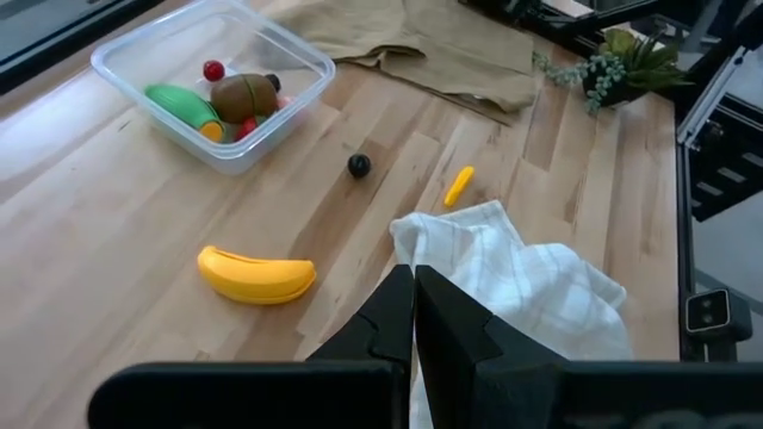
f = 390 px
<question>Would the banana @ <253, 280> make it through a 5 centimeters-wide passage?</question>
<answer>yes</answer>
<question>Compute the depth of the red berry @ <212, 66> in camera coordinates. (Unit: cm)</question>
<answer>42.2 centimeters</answer>
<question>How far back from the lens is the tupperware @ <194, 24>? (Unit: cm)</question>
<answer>42.3 centimeters</answer>
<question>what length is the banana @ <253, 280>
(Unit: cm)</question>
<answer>8.8 centimeters</answer>
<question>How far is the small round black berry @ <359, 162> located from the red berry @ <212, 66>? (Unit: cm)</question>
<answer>19.6 centimeters</answer>
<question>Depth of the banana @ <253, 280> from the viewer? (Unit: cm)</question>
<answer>30.8 centimeters</answer>
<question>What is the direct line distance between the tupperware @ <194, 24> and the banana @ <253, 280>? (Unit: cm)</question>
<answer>30.6 centimeters</answer>
